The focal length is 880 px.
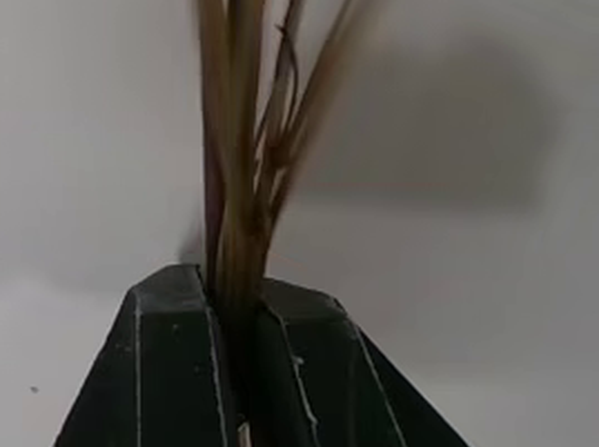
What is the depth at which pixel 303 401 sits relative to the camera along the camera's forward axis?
0.073 m

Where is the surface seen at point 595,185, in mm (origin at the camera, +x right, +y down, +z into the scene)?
(37, -5, 120)

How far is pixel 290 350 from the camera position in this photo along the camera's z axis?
77 mm

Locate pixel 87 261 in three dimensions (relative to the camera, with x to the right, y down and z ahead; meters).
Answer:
(-0.030, 0.005, 0.122)

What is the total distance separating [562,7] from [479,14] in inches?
0.40

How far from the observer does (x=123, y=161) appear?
0.114 metres

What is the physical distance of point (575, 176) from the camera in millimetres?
119

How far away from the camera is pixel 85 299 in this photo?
0.406 ft

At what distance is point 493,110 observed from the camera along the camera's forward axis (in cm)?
11.3

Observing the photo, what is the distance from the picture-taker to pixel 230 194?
92 mm

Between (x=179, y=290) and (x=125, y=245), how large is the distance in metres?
0.039

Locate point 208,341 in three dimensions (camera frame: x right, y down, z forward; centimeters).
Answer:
(-0.8, 1.0, 7.7)

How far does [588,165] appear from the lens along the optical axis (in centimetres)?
11.9

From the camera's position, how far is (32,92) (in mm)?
112
